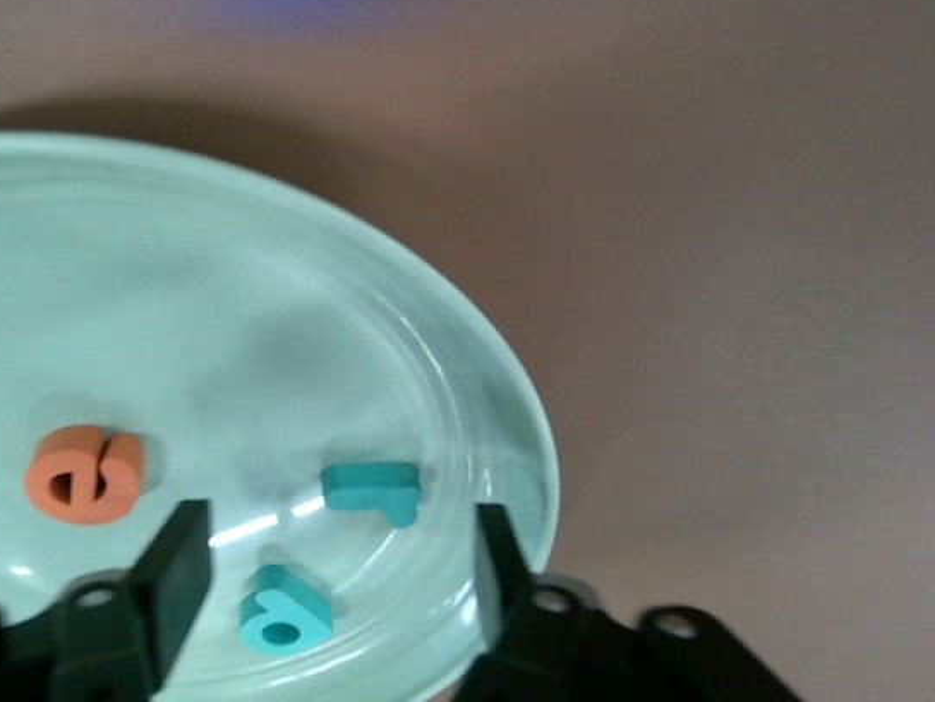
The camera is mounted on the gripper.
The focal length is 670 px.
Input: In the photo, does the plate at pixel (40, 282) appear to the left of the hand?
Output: yep
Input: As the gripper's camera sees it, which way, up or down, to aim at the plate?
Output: up
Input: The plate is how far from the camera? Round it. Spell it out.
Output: thirteen centimetres
